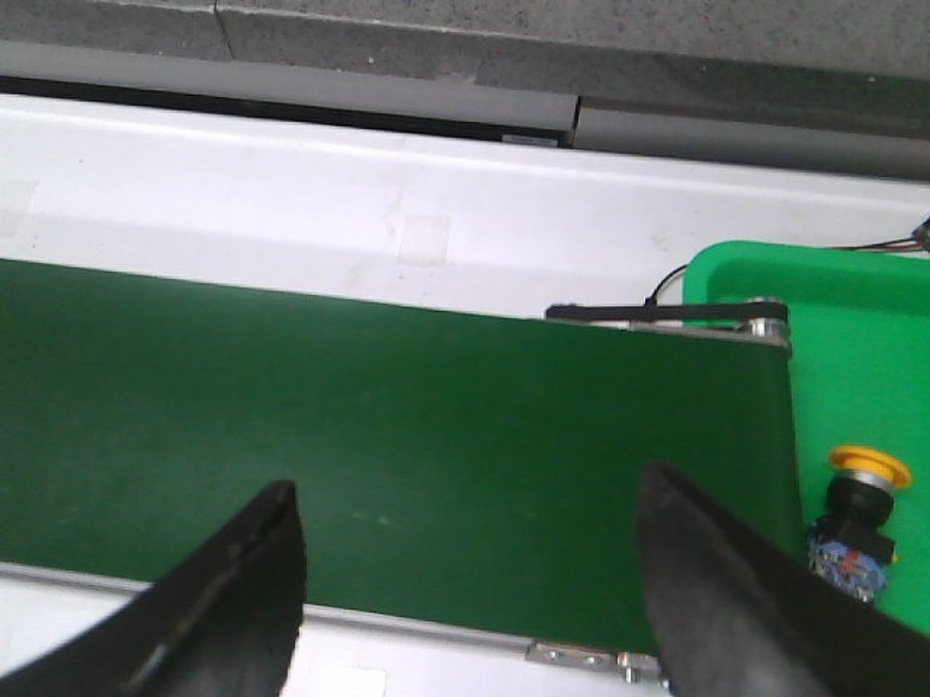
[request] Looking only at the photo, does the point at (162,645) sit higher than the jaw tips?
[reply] No.
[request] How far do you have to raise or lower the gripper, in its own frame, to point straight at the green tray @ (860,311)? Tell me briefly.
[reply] You'd move 0.066 metres down.
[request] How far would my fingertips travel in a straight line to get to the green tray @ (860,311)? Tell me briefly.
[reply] The green tray @ (860,311) sits 0.387 metres from the gripper's fingertips.
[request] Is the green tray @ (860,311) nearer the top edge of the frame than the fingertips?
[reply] Yes.
